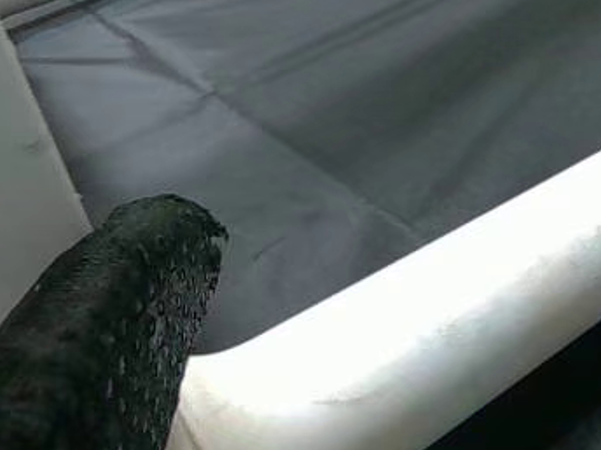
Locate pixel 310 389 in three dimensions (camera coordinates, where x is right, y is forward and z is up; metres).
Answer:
(0.002, 0.134, -0.030)

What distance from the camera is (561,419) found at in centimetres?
17.0

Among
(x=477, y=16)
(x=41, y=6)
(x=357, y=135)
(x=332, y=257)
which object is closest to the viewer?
(x=332, y=257)

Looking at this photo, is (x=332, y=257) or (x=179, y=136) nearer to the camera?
(x=332, y=257)

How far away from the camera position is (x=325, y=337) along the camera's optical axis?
5.61 inches

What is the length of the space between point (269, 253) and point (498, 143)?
0.096 meters

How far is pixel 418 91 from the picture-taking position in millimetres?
322

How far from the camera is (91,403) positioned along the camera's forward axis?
0.067m

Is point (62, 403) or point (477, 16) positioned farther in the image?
point (477, 16)

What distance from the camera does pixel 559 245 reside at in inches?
6.10

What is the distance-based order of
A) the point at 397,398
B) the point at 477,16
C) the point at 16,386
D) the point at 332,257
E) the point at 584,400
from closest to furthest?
the point at 16,386 < the point at 397,398 < the point at 584,400 < the point at 332,257 < the point at 477,16

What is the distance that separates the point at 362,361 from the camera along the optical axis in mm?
138

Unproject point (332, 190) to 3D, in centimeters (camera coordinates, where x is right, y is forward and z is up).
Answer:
(1.2, 27.4, 1.3)

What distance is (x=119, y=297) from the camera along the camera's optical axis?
2.89 inches

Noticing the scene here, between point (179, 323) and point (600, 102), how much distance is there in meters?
0.234

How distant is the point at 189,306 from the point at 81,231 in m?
0.018

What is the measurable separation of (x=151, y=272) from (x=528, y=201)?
0.111 meters

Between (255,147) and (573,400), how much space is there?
7.42 inches

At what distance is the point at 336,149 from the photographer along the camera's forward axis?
300 millimetres

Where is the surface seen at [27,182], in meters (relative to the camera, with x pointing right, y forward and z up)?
(-0.033, 0.091, 0.005)

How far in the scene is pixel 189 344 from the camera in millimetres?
96

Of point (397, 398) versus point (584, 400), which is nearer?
point (397, 398)

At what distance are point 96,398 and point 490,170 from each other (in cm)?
21.0
